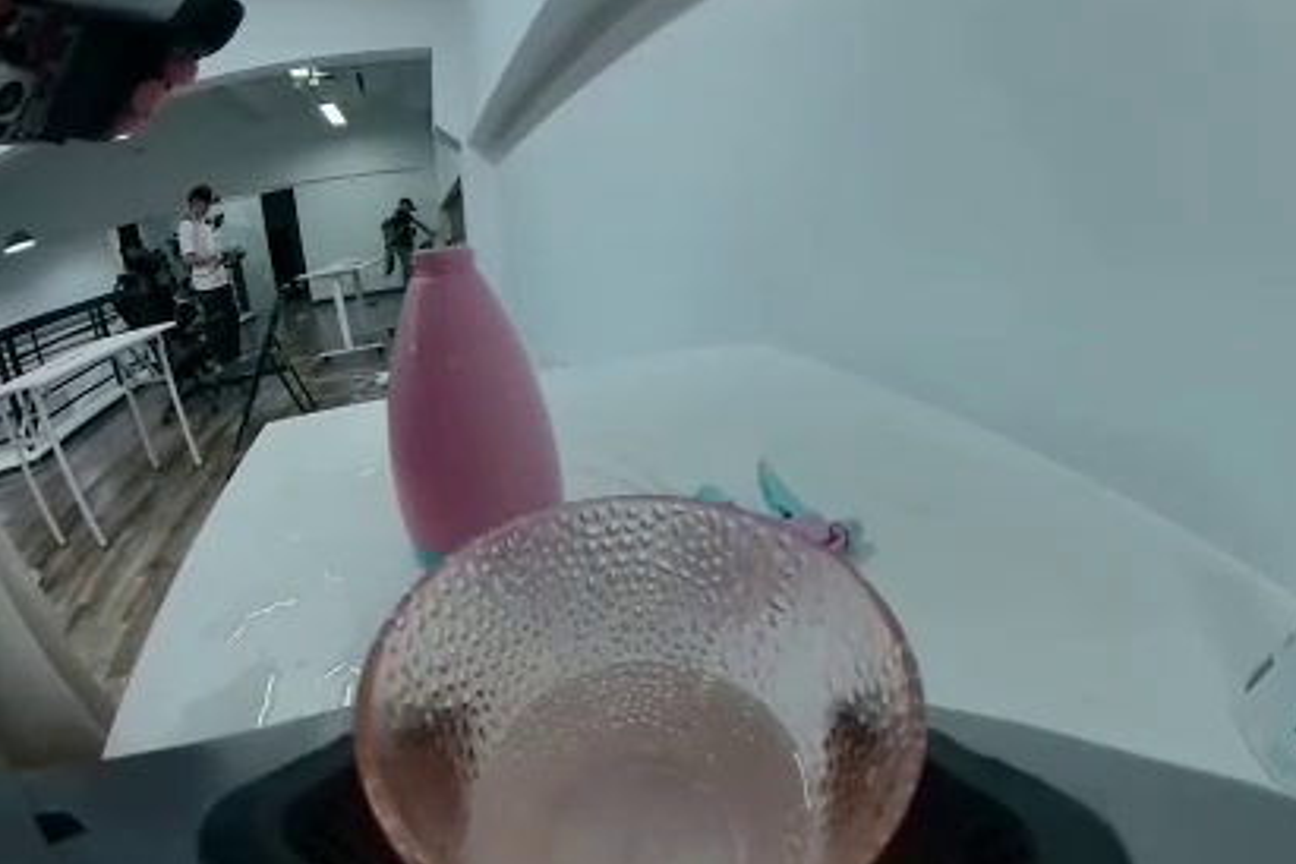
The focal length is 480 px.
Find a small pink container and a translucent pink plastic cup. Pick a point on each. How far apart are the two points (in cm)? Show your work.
Small pink container: at (474, 455), depth ≈ 19.5 cm
Translucent pink plastic cup: at (641, 726), depth ≈ 10.1 cm
Offset across the image ≈ 9.5 cm
Depth offset = 19.5 - 10.1 = 9.4 cm
Straight-line distance = sqrt(offset across the image^2 + depth offset^2) = sqrt(9.5^2 + 9.4^2) = 13.4 cm
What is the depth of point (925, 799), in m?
0.064
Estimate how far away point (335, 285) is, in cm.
386.0
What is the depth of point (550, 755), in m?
0.099
